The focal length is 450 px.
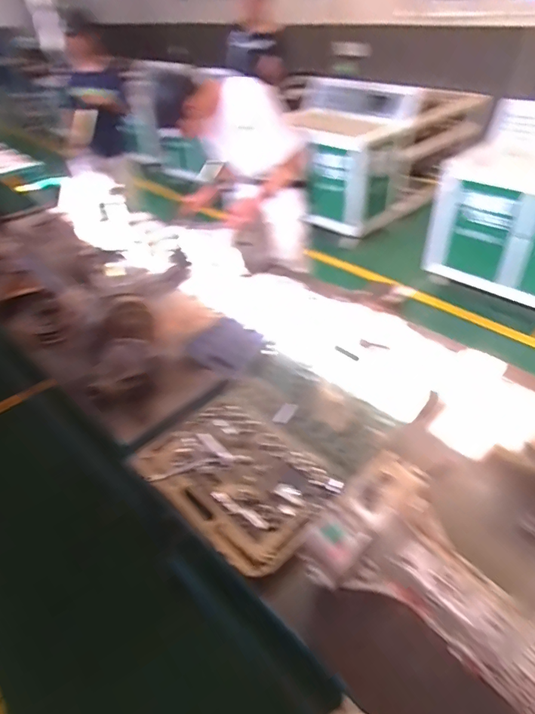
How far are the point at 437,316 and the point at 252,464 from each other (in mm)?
1620

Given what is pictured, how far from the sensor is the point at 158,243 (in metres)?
2.352

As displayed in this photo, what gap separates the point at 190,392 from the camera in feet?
4.632

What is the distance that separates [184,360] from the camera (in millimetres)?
1391

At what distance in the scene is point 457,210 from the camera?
2.648m

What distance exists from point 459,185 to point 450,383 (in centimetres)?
174.9

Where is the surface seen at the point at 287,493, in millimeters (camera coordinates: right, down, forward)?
(47, 321, 1065)

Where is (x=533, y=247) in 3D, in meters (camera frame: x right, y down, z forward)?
(1.461, -0.598, 2.486)

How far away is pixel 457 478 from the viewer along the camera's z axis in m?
1.164

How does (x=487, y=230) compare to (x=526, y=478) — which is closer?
(x=526, y=478)

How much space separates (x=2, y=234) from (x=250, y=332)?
4.956 feet

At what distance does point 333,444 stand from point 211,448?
310 mm

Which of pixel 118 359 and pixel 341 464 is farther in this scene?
pixel 118 359

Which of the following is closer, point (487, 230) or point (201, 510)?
point (201, 510)

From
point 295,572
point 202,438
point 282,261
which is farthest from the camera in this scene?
point 282,261

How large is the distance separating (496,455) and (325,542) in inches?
23.71

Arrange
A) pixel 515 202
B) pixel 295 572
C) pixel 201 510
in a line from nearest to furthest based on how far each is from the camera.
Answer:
pixel 295 572 < pixel 201 510 < pixel 515 202

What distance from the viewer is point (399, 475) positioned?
81.7cm

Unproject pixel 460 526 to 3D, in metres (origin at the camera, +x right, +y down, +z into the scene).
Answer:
(0.492, 0.432, 1.154)

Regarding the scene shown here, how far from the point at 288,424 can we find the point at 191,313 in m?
0.819

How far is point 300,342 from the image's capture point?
186.2cm

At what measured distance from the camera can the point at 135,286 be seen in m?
1.942

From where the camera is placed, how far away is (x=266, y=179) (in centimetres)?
203.5
